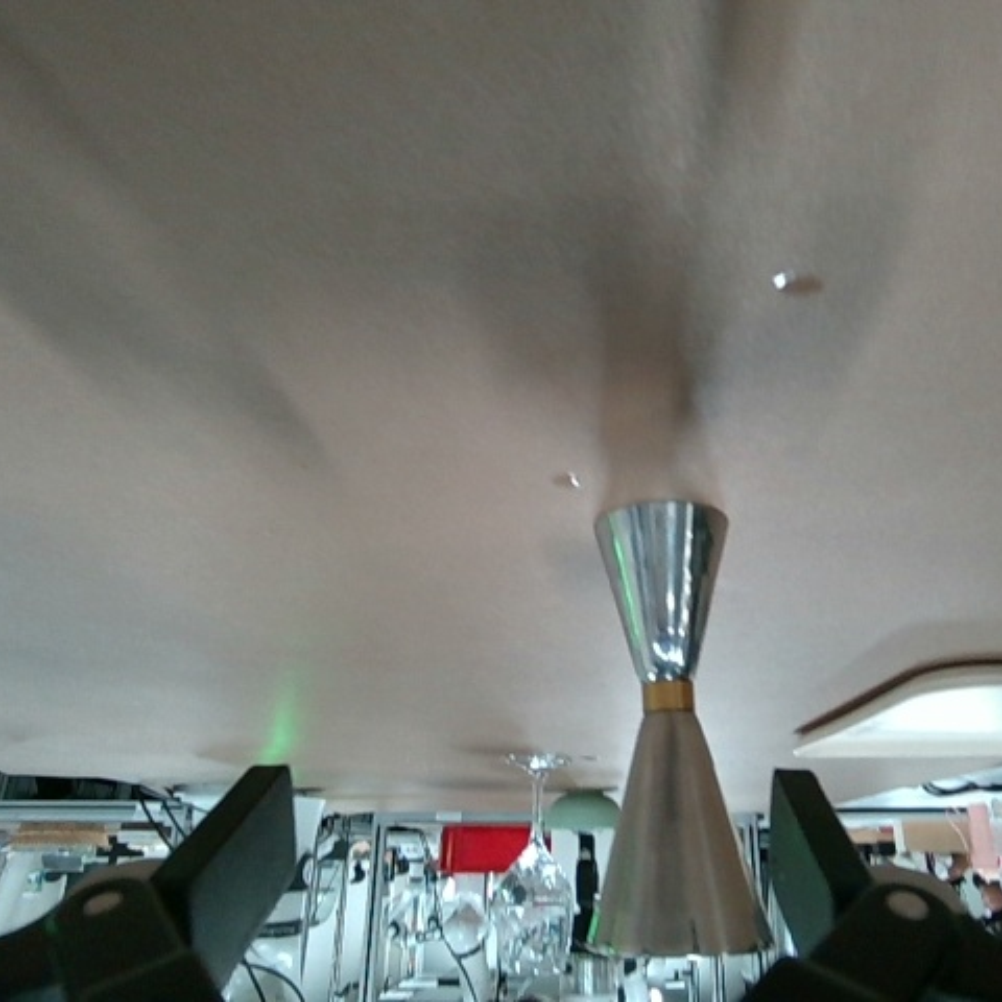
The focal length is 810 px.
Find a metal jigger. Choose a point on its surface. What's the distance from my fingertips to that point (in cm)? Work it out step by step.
Where the fingertips would meet: at (532, 815), depth ≈ 16.4 cm
Metal jigger: at (675, 898), depth ≈ 18.6 cm
Forward = object depth - fingertip depth = 18.6 - 16.4 = 2.2 cm
Right of the fingertips ≈ 3.2 cm
Down from the fingertips ≈ 2.7 cm
Straight-line distance = √(forward² + right² + down²) = √(2.2² + 3.2² + 2.7²) = 4.7 cm
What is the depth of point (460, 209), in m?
0.126
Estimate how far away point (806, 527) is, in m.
0.248
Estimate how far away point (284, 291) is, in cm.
14.4
